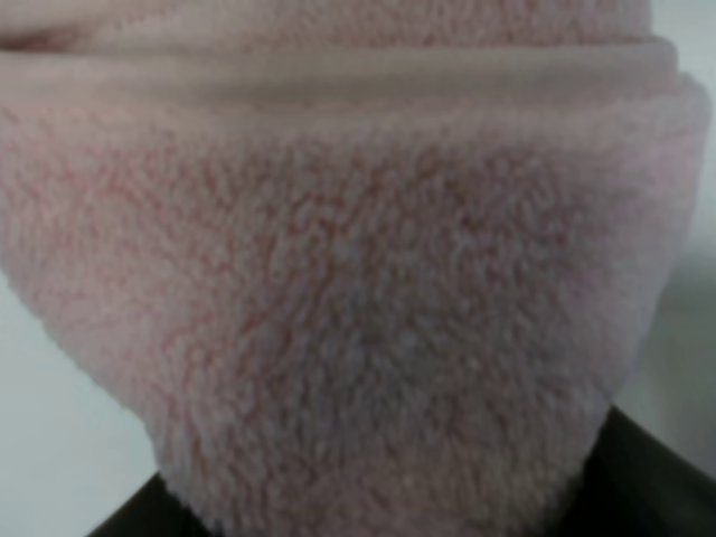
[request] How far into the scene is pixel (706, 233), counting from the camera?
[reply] 6.5 inches.
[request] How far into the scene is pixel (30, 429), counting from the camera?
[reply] 11.0 inches.
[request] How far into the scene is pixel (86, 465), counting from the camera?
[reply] 10.5 inches.
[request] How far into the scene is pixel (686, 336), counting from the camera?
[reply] 6.6 inches.
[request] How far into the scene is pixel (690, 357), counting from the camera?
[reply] 6.6 inches.
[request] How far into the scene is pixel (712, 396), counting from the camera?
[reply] 6.5 inches.
